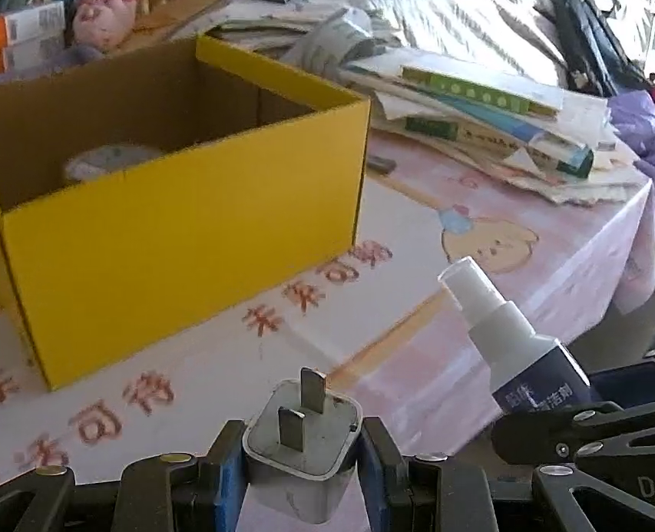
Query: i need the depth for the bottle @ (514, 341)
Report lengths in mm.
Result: 203 mm.
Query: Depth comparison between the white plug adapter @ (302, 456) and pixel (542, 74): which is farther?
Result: Pixel (542, 74).
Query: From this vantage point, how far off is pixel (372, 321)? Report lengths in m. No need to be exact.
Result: 0.37 m.
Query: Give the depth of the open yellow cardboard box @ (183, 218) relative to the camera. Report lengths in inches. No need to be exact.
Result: 12 in.
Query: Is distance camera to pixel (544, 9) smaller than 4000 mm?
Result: Yes.
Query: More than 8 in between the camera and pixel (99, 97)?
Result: Yes.
